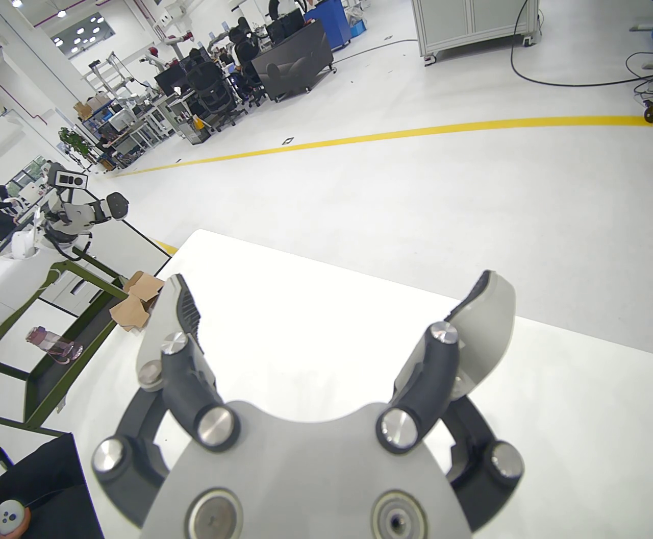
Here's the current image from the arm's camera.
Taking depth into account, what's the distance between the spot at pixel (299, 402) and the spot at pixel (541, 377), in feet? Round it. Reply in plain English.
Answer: Measured in 3D, the distance from the spot at pixel (299, 402) to the spot at pixel (541, 377) is 1ft.
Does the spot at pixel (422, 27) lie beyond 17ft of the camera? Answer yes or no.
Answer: No
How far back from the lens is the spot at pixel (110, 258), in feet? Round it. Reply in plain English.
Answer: The depth of the spot at pixel (110, 258) is 4ft.
